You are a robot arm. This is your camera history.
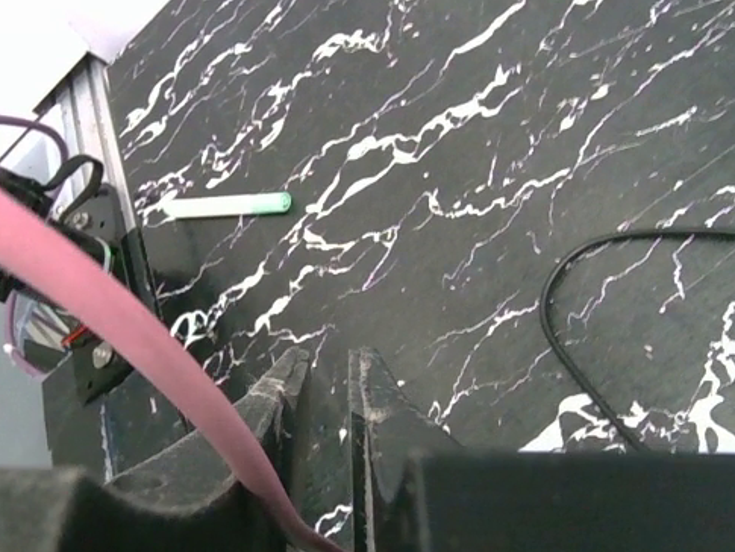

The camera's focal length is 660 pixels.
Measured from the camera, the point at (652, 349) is 10.8 in away.
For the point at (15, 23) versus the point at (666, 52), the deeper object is the point at (15, 23).
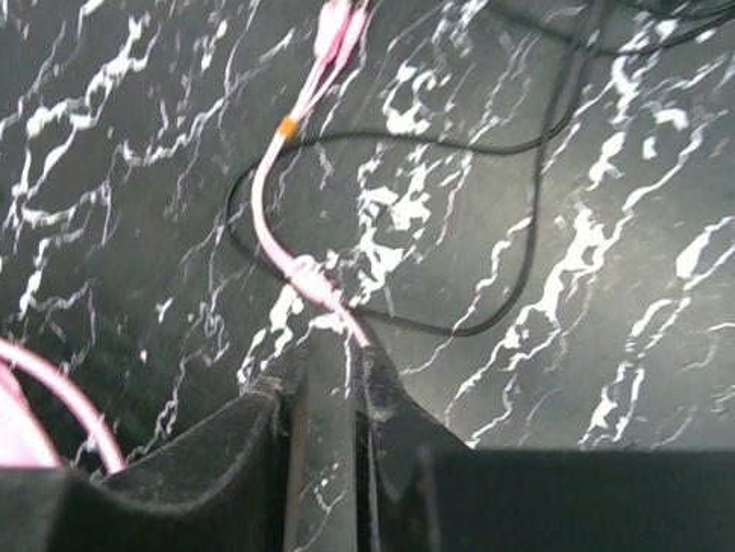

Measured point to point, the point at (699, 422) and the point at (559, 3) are 9.8 in apart.
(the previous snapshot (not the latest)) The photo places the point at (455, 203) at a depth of 14.1 in.
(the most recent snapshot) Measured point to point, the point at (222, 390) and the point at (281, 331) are 2.2 in apart.
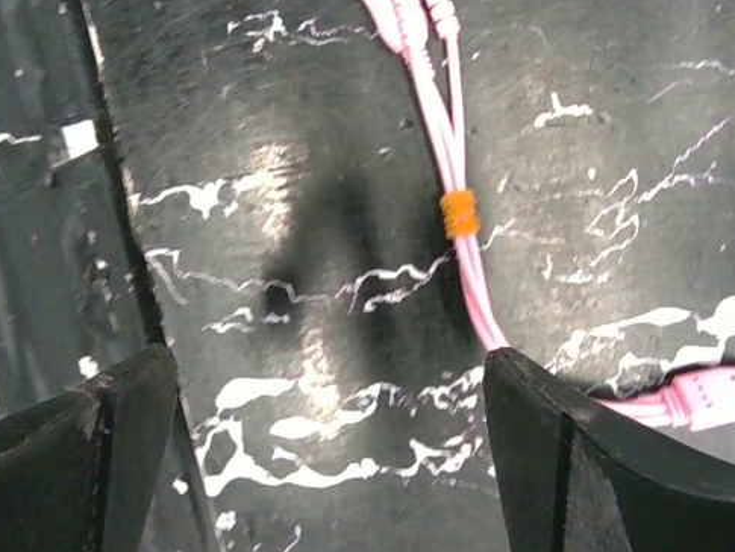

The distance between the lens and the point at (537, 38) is 7.3 in.
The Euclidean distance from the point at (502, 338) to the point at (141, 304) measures 4.5 in.
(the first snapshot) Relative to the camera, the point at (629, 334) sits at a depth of 11.0 in.
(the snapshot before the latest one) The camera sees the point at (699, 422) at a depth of 14.4 in.
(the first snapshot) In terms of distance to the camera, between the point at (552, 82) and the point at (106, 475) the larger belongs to the point at (106, 475).
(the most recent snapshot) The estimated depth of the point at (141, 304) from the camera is 8.3 in.
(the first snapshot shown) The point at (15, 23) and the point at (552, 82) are 21.8 in apart.
